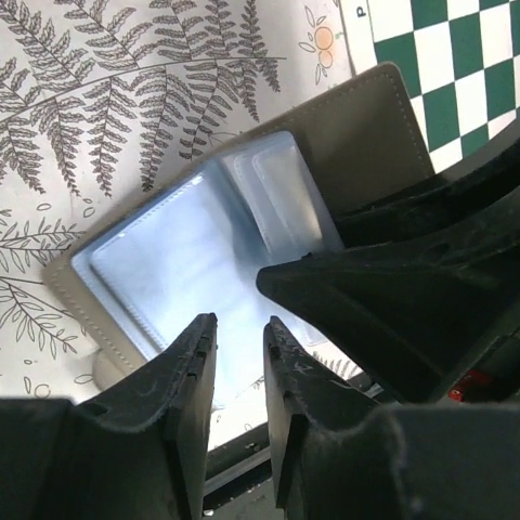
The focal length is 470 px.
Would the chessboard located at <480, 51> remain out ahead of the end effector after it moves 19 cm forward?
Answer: Yes
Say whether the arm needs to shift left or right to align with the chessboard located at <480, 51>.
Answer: Right
